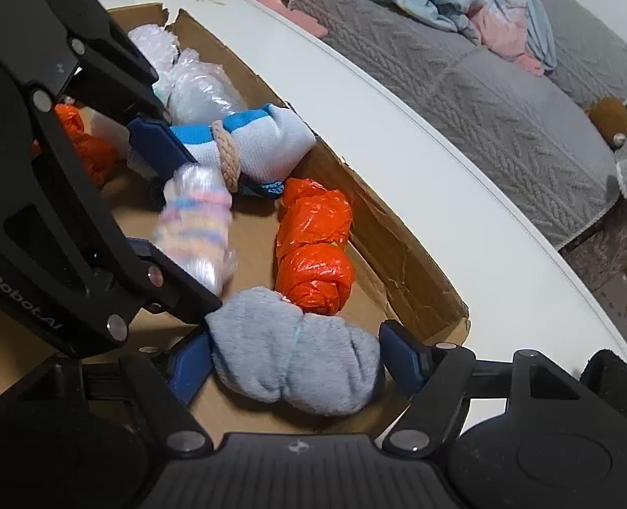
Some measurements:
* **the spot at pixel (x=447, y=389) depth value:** 7.7 centimetres.
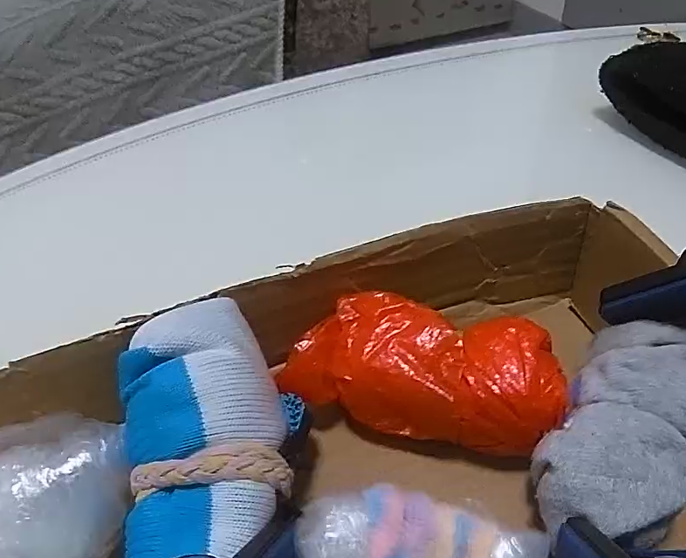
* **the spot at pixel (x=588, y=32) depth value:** 45.2 centimetres.
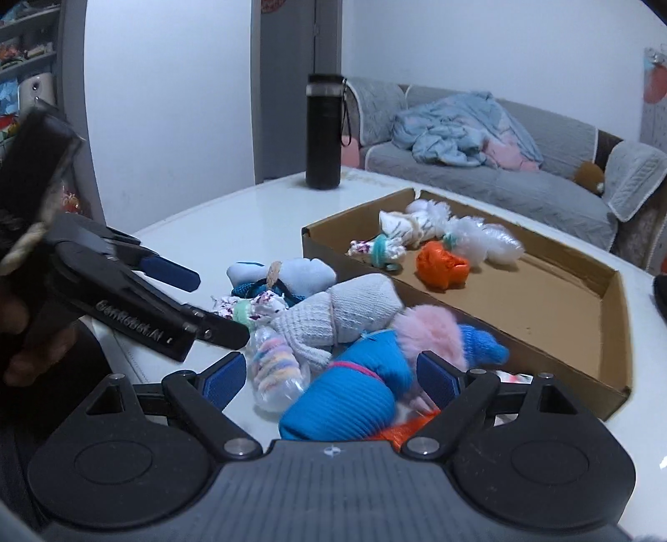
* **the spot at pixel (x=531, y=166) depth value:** 124.1 centimetres.
